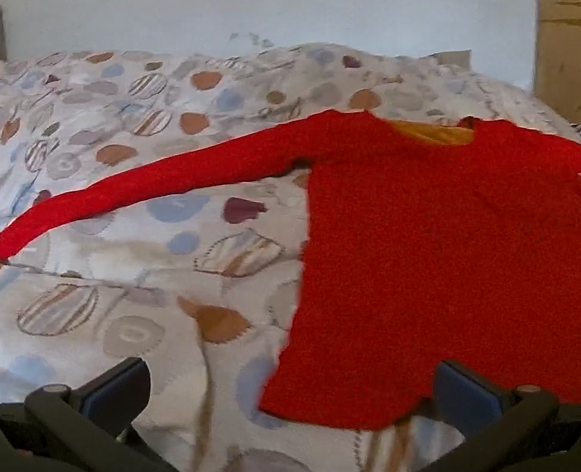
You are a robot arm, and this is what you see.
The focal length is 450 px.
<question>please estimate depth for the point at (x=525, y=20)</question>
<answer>The depth is 1445 millimetres.</answer>
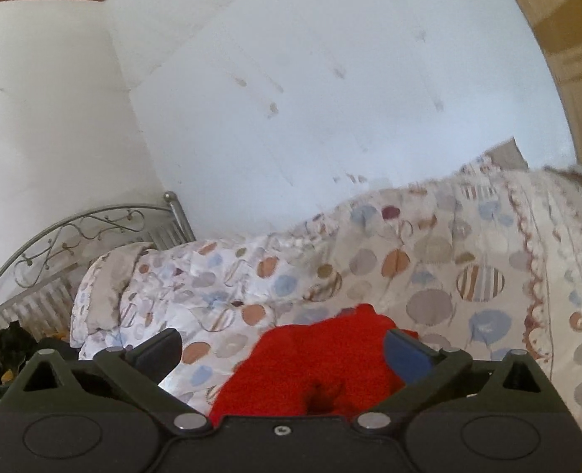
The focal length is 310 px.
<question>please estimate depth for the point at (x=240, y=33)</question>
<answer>The depth is 1430 millimetres.</answer>
